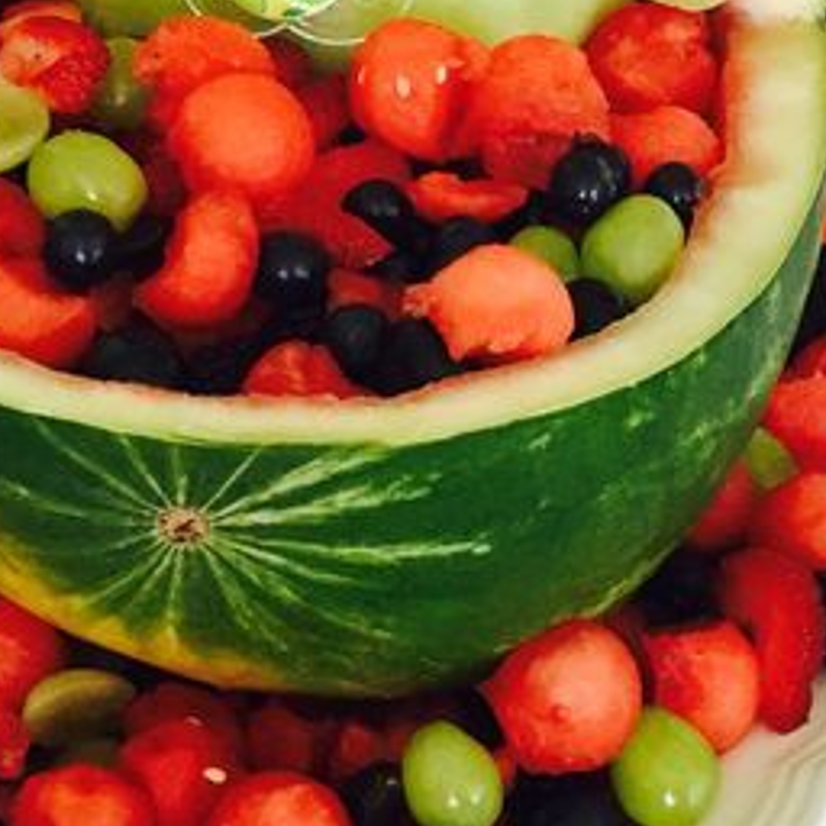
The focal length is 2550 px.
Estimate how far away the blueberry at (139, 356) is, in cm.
66.4
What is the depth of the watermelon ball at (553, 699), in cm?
66.8
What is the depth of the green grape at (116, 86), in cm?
75.7
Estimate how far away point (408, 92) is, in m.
0.731
